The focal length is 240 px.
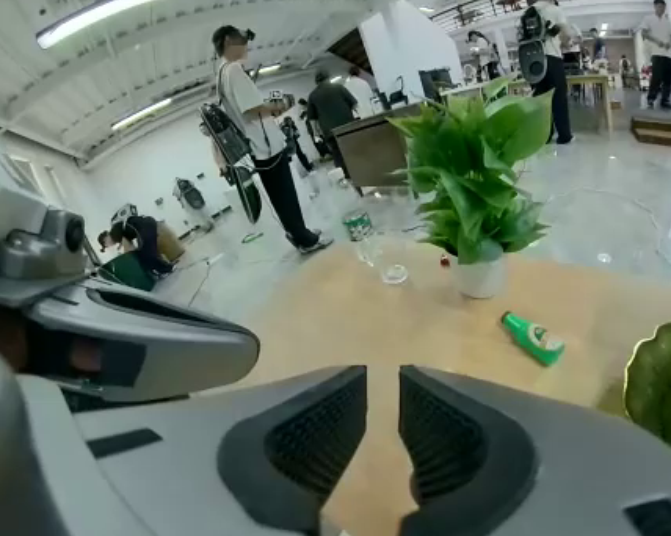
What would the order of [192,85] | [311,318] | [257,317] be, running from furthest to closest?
[192,85]
[257,317]
[311,318]

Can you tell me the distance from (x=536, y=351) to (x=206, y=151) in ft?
20.396

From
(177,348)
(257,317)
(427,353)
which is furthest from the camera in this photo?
(257,317)

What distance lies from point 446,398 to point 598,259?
126.8 cm

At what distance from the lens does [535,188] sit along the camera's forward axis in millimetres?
1281

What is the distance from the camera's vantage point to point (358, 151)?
206.3cm

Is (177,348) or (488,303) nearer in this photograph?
(177,348)

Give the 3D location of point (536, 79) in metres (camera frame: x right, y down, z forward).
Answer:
(1.970, -1.941, 1.429)

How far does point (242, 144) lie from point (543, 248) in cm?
188.0

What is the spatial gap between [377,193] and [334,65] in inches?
187.57

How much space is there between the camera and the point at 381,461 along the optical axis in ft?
0.782

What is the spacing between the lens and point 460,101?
210mm

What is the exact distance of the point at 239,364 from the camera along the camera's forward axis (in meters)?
0.122

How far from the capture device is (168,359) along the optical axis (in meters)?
0.099

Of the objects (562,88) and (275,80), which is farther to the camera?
(275,80)

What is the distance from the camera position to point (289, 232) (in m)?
1.861

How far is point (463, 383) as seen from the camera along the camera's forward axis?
0.266 ft

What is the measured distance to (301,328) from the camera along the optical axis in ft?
1.609

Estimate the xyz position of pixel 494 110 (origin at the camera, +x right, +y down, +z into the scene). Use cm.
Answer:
(14.9, -15.4, 16.7)

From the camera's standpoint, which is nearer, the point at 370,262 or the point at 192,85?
the point at 370,262

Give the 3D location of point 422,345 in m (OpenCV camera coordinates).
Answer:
(0.130, 0.122, 0.339)

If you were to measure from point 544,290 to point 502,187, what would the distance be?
247 mm

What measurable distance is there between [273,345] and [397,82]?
5129mm
